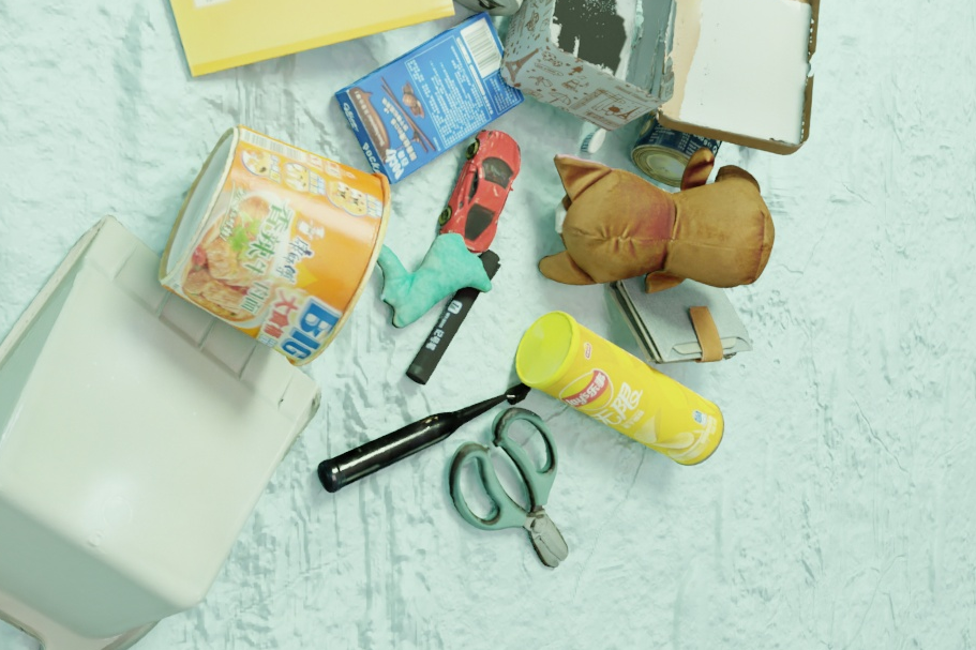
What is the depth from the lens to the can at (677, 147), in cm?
93.8
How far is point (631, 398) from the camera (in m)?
0.866
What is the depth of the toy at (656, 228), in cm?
87.7
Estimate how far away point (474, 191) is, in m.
0.818
